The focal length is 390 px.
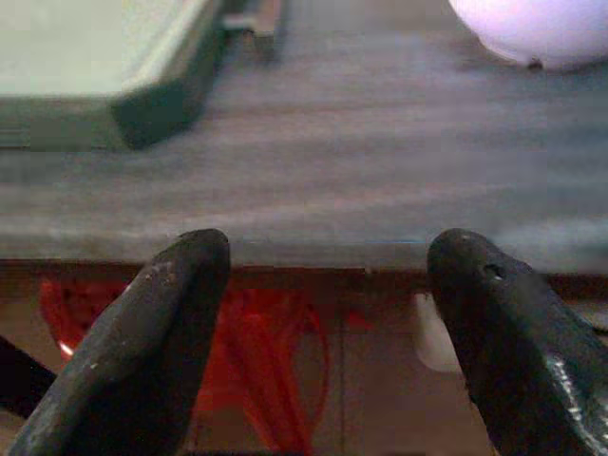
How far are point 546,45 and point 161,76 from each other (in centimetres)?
17.3

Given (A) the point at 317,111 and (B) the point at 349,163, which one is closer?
(B) the point at 349,163

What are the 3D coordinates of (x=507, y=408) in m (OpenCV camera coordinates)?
(0.034, 0.030, 0.066)

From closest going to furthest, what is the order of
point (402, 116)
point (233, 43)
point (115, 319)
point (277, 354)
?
point (115, 319) → point (402, 116) → point (233, 43) → point (277, 354)

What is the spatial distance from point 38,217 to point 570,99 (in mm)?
230

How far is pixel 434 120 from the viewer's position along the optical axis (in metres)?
0.171

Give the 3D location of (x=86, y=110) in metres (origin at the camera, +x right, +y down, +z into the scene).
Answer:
(-0.085, -0.045, 0.144)

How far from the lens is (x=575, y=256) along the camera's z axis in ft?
0.418

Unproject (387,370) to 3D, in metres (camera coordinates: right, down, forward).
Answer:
(0.164, 0.301, 0.824)

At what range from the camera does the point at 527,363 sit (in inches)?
2.36

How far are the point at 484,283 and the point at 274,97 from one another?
0.143 m

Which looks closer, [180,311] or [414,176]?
[180,311]

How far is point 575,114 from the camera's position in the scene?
0.563ft

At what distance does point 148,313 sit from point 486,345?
0.198ft

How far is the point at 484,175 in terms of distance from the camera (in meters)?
0.146

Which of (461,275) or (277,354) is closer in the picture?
(461,275)

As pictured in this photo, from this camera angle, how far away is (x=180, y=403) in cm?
6.8

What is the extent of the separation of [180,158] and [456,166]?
0.110 metres

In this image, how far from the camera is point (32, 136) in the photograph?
0.151m

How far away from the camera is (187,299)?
0.070m

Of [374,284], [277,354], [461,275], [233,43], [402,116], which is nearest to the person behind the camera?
[461,275]

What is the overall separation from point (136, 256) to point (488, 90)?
0.174 m

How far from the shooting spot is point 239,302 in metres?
0.377
